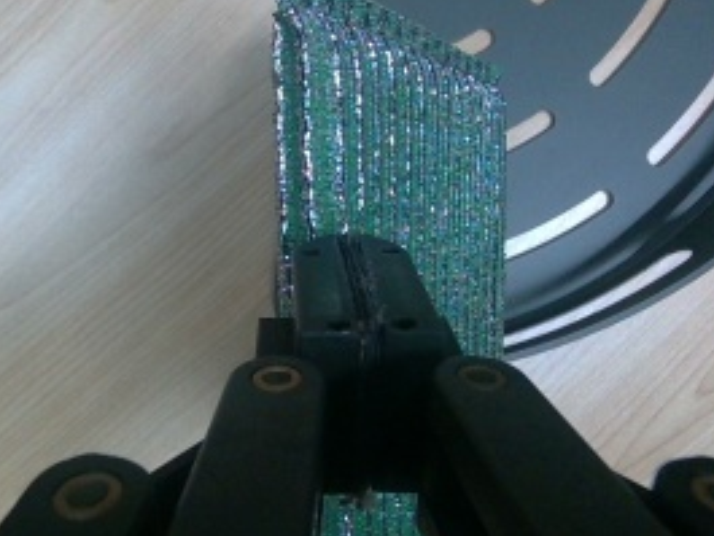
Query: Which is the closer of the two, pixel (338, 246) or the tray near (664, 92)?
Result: pixel (338, 246)
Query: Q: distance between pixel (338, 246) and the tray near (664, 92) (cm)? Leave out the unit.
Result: 19.3
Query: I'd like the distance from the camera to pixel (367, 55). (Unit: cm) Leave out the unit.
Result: 14.2
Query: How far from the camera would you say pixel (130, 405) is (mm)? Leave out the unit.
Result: 224
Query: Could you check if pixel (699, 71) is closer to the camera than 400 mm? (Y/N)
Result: Y
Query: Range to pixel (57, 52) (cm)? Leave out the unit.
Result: 21.0
